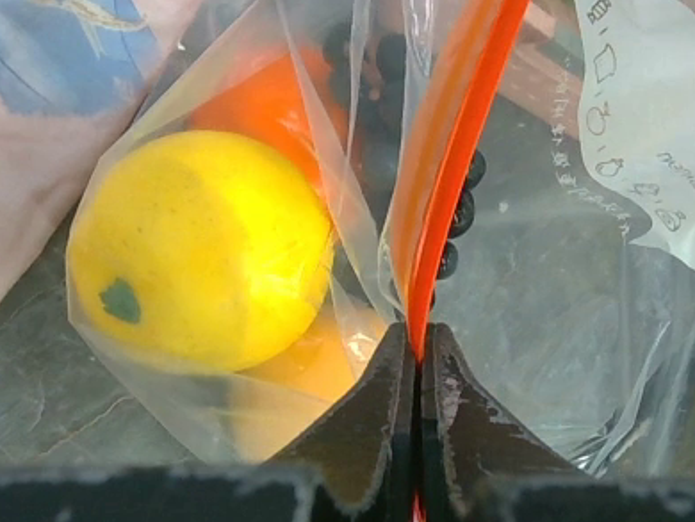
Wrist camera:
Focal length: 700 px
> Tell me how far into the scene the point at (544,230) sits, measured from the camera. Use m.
0.409
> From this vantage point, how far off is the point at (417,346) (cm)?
12.7
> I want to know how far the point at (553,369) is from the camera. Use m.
0.400
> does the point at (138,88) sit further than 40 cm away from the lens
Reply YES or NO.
NO
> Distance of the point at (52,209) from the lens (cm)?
27.7
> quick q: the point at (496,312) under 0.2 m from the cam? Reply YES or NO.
NO
